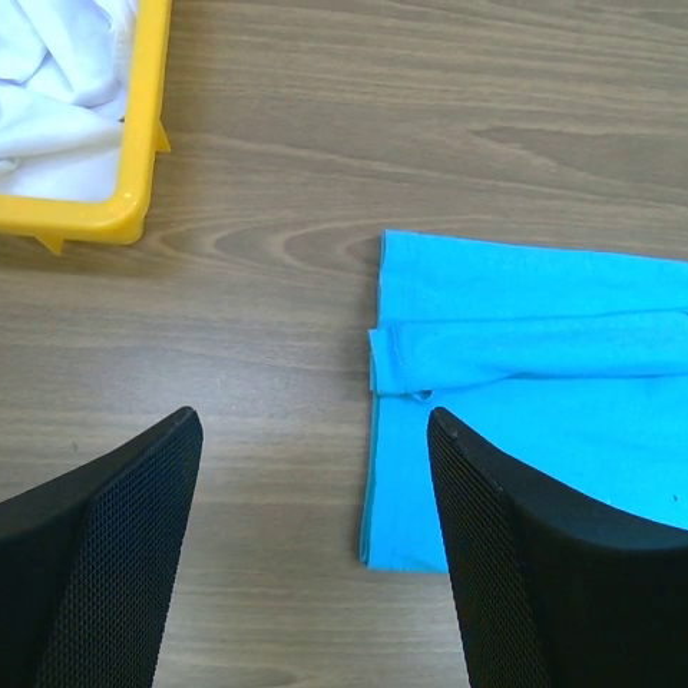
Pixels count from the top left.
fingertips to the cloth at (628, 376) (metres) = 0.226
